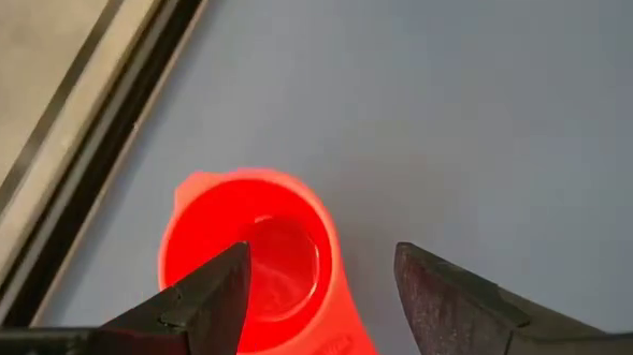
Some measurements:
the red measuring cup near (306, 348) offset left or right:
left: 0.5 centimetres
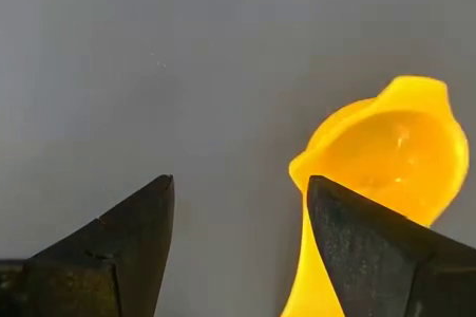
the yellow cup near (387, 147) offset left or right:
right: 5.5 centimetres
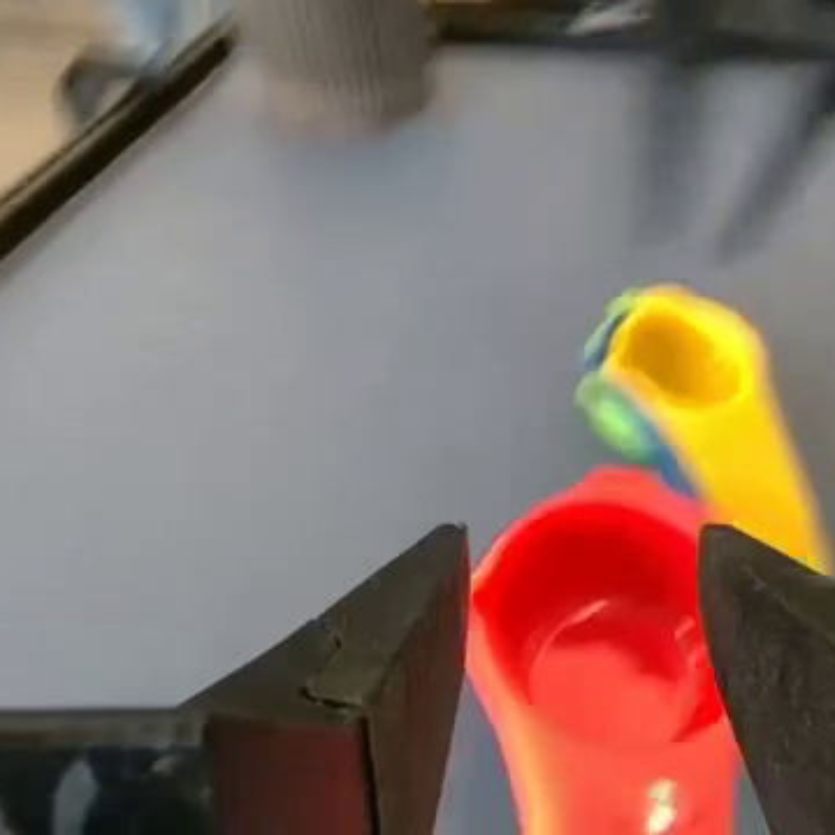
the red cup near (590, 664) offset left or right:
right: 1.1 centimetres
